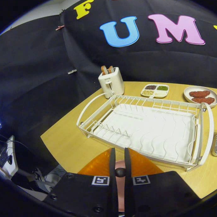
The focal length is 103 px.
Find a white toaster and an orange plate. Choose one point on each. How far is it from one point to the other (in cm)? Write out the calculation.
White toaster: at (111, 81), depth ≈ 52.7 cm
Orange plate: at (93, 167), depth ≈ 8.5 cm
Difference across the image ≈ 23.2 cm
Depth difference = 52.7 - 8.5 = 44.2 cm
Straight-line distance = sqrt(difference across the image^2 + depth difference^2) = sqrt(23.2^2 + 44.2^2) = 49.9 cm
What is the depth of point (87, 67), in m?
0.86
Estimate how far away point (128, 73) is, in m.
0.77
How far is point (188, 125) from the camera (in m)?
0.30
